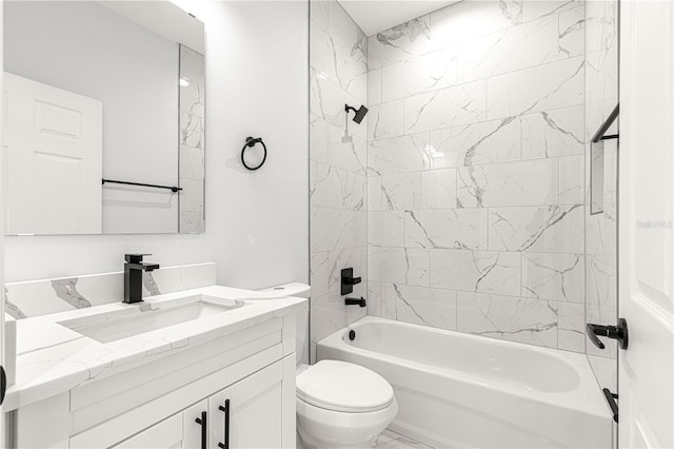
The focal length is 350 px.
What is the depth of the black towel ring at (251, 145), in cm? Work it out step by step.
Endpoints: (252, 136), (252, 171)
Real span ~ 16.9 cm
Apparent span = 171 - 136 = 35 px
Depth = focal length * real span / apparent span = 350 * 16.9 / 35 = 169.0 cm
